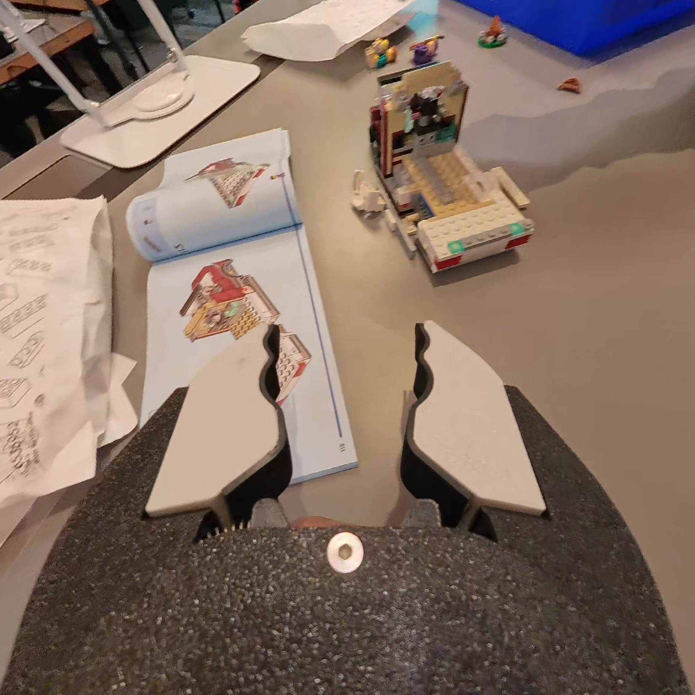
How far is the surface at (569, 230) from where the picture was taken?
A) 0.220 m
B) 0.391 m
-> A)
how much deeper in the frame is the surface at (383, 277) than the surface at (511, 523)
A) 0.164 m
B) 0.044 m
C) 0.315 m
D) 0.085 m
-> A)
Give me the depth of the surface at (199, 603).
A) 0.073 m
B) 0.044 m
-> B)
